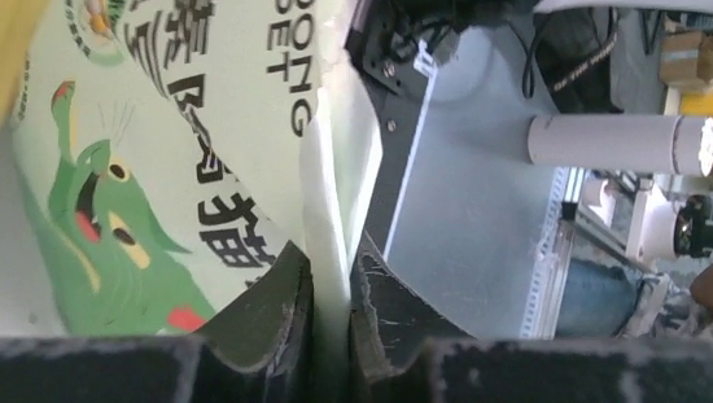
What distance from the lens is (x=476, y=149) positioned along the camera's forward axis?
2.192 ft

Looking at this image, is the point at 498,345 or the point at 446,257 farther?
the point at 446,257

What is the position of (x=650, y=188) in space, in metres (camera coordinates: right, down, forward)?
(0.542, -0.025, 1.044)

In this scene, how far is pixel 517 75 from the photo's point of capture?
724 millimetres

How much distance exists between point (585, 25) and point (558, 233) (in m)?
0.32

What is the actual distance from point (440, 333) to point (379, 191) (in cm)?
46.4

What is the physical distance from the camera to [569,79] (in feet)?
2.40

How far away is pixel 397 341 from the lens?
75mm

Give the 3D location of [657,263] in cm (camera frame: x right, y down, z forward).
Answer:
(56.2, 11.5, 106.2)

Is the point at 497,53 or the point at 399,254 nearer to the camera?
the point at 399,254

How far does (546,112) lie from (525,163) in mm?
90

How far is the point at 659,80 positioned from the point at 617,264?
10.235 ft

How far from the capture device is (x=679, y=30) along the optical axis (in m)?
3.58

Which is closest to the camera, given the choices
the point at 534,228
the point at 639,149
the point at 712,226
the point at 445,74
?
the point at 445,74

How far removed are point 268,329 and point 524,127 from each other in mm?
720

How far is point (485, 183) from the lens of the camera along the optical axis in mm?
689

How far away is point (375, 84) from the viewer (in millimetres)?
521

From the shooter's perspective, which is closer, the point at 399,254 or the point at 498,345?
the point at 498,345

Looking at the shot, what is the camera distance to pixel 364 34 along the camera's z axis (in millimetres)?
501

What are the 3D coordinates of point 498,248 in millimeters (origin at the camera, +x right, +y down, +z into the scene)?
(183, 59, 730)

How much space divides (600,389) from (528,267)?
80.2 centimetres

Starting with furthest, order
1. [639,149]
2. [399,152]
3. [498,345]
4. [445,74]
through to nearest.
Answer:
[639,149]
[445,74]
[399,152]
[498,345]

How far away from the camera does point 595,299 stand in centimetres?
114.3
